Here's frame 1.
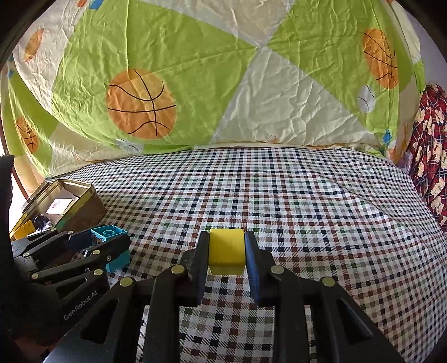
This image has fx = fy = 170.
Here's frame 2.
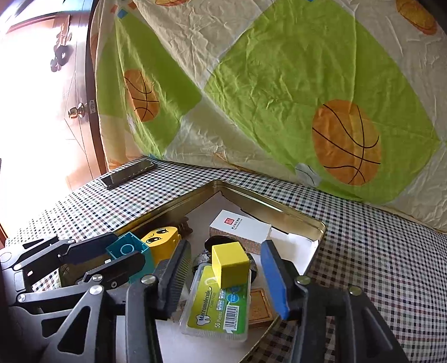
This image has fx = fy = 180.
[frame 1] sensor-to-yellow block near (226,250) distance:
4.4in.
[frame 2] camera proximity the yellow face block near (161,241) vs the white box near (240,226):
The yellow face block.
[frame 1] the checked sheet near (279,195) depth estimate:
9.1in.
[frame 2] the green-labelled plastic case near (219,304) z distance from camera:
4.8in.
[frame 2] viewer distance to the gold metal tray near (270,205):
10.4in.
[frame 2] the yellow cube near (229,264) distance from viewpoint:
5.0in.
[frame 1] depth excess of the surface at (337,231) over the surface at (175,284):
4.0in.
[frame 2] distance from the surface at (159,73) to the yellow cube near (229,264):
18.5in.
